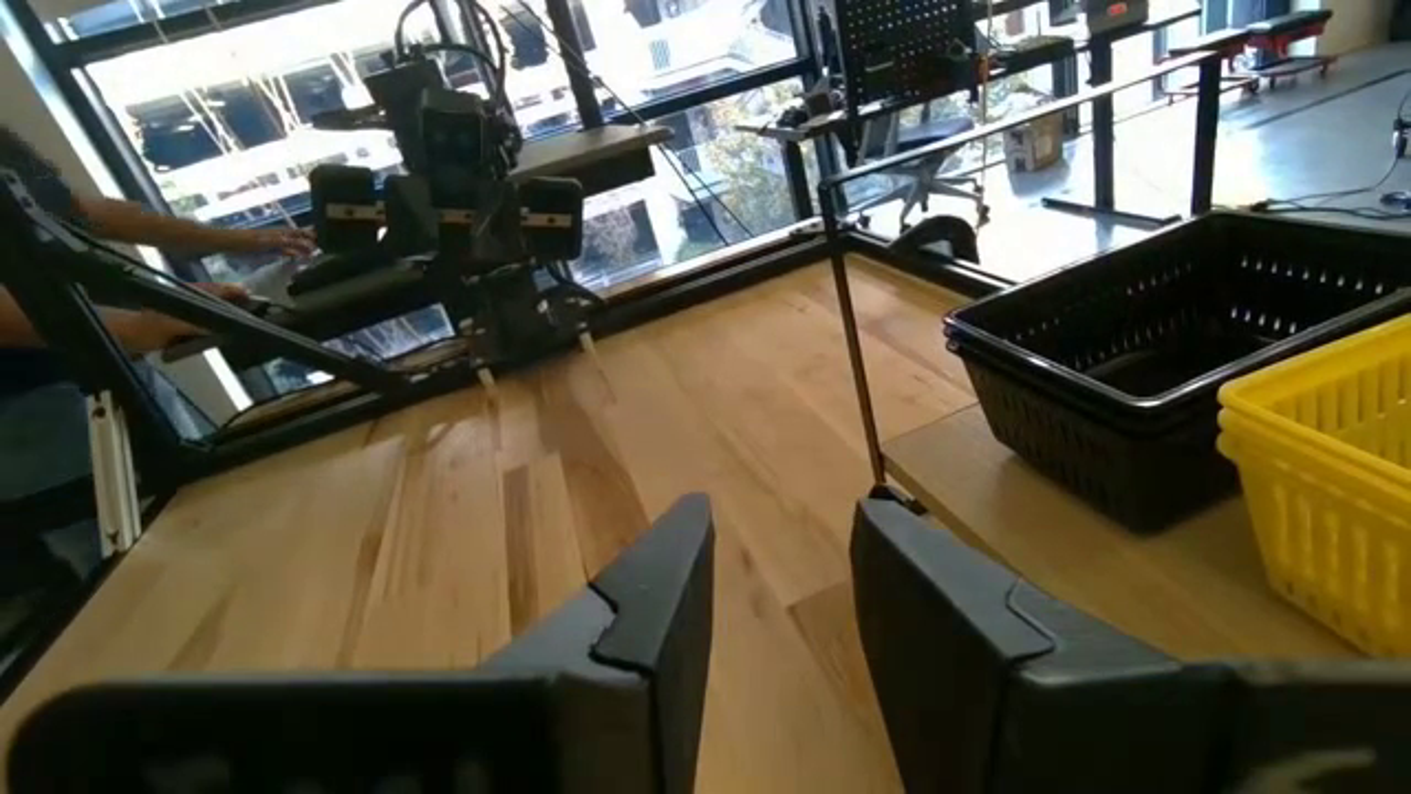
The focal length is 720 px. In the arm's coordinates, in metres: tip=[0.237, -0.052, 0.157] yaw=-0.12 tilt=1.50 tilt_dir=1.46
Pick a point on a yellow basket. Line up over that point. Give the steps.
Yellow basket: at (1345, 583)
Spot straight below the gripper: below the picture
Gap right in the picture: about 0.140 m
Gap up in the picture: about 0.063 m
Picture right, in the arm's axes = (cos(yaw), sin(yaw)) = (cos(-0.12), sin(-0.12)) = (0.993, -0.120)
Picture up, in the arm's axes = (-sin(yaw), cos(yaw)) = (0.120, 0.993)
Move = gap right * picture right + gap up * picture up = 0.140 * (0.993, -0.120) + 0.063 * (0.120, 0.993) = (0.147, 0.046) m
New position = tip + move = (0.237, -0.052) + (0.147, 0.046) = (0.384, -0.006) m
Length of the move = sqrt(0.147^2 + 0.046^2) = 0.154 m
Lined up before moving (within 0.02 m)? 0.154 >= 0.02, so no
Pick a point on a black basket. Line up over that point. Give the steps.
Black basket: at (1099, 349)
Spot straight below the gripper: below the picture
Gap right in the picture: about 0.153 m
Gap up in the picture: about 0.227 m
Picture right, in the arm's axes = (cos(yaw), sin(yaw)) = (cos(-0.12), sin(-0.12)) = (0.993, -0.120)
Picture up, in the arm's axes = (-sin(yaw), cos(yaw)) = (0.120, 0.993)
Move = gap right * picture right + gap up * picture up = 0.153 * (0.993, -0.120) + 0.227 * (0.120, 0.993) = (0.179, 0.207) m
New position = tip + move = (0.237, -0.052) + (0.179, 0.207) = (0.416, 0.155) m
Length of the move = sqrt(0.179^2 + 0.207^2) = 0.274 m
Lined up before moving (within 0.02 m)? 0.274 >= 0.02, so no
